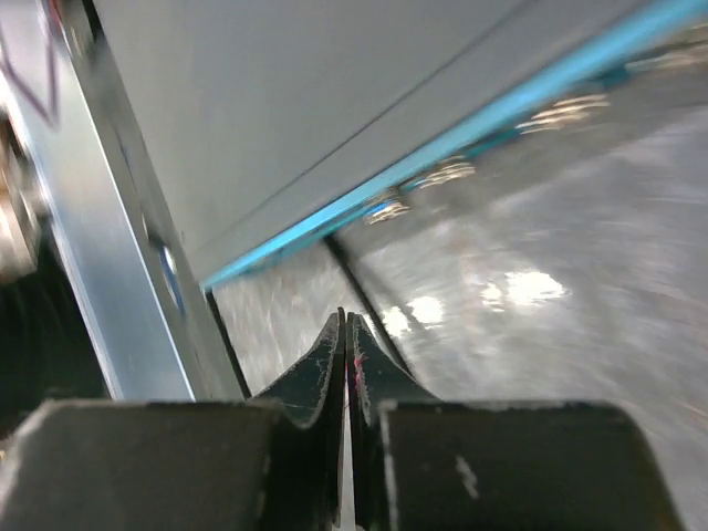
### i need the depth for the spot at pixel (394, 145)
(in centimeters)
14 centimeters

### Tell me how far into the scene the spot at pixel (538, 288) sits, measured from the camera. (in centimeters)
17 centimeters

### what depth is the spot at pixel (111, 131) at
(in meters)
0.45 meters

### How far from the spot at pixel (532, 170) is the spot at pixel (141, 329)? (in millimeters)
528 millimeters

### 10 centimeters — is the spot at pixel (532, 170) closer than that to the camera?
No

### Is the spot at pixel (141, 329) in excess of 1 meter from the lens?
No

